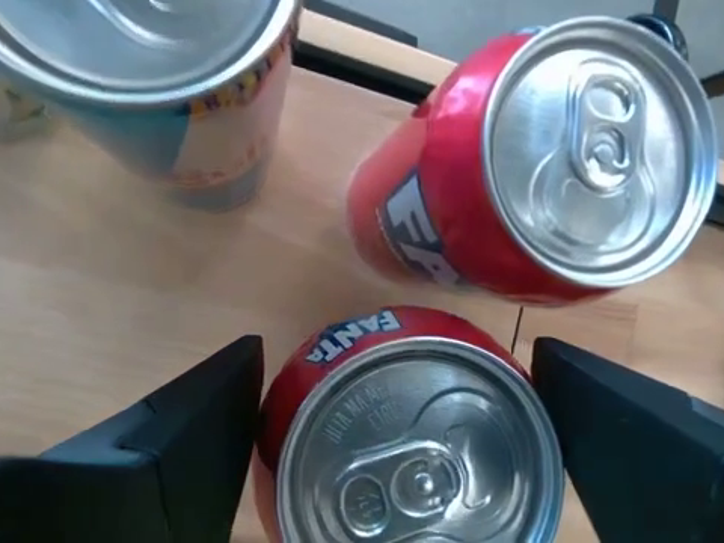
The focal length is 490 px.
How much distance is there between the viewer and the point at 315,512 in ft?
0.285

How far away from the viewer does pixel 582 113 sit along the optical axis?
100 mm

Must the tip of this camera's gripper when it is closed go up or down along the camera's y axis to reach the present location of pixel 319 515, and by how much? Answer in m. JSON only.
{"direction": "down", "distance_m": 0.025}

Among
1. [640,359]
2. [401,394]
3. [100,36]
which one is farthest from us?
[640,359]

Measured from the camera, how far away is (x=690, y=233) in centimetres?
10.5

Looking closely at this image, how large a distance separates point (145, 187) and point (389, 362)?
0.150m

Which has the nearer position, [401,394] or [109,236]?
[401,394]

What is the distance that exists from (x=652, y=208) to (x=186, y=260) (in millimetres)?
166

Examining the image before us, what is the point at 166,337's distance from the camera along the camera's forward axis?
0.200 m

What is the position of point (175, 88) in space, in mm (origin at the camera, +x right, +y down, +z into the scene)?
(-28, -27, 72)

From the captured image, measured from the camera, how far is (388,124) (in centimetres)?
21.8

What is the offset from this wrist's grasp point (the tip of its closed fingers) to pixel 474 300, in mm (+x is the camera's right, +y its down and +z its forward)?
(41, -5, 116)

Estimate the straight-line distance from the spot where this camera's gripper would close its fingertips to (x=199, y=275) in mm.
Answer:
123

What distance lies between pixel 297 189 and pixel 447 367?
13.6 centimetres

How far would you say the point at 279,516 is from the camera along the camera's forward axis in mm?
84

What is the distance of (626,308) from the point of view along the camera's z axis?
0.297m

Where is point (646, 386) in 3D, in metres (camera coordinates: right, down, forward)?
(0.046, 0.019, 0.078)

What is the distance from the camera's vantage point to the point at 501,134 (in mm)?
99

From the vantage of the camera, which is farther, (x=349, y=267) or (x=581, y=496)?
(x=349, y=267)

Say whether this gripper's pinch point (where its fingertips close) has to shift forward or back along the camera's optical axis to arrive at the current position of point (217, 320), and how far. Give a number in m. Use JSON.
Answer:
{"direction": "forward", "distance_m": 0.095}

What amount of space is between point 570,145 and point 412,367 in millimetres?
56

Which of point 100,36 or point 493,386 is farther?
point 493,386

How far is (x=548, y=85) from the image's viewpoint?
10.0 cm

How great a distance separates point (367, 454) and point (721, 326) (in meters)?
0.322

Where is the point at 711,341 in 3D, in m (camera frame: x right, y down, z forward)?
(0.225, 0.045, 0.311)

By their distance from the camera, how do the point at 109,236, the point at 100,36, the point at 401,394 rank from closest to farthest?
the point at 100,36 < the point at 401,394 < the point at 109,236

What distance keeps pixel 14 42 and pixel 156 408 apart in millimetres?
54
